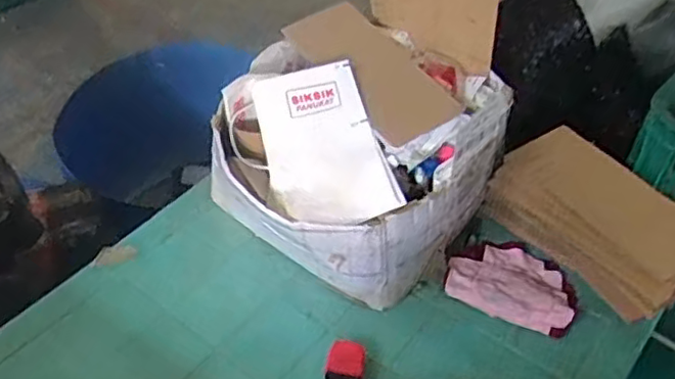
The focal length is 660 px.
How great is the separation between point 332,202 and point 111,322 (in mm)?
311

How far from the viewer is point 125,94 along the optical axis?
172.2cm

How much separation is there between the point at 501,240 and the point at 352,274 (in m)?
0.246

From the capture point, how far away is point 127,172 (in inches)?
72.27

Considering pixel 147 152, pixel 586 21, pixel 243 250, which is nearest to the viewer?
pixel 243 250

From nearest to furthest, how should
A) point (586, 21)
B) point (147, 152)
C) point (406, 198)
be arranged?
point (406, 198) → point (586, 21) → point (147, 152)

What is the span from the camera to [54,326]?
784mm

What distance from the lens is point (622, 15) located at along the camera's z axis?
1.067m

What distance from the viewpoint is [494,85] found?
0.954 metres

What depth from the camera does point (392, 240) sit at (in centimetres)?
77.2

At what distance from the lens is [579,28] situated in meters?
1.100

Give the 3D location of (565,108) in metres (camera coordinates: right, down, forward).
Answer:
(0.389, -0.137, 1.155)

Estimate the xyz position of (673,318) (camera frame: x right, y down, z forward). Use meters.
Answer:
(0.494, 0.191, 0.982)

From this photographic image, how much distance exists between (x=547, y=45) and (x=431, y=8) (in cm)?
25.9

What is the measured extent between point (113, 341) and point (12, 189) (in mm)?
318

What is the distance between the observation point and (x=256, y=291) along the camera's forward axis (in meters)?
0.862

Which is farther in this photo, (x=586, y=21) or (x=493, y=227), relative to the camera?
(x=586, y=21)

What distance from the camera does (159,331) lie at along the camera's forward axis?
80.1 centimetres

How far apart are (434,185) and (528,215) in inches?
6.81

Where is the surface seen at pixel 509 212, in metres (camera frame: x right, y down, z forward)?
(0.244, 0.034, 0.945)

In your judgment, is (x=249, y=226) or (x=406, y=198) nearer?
(x=406, y=198)

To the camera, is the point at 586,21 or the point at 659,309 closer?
the point at 659,309

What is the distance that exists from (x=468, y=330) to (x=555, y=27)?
1.826ft
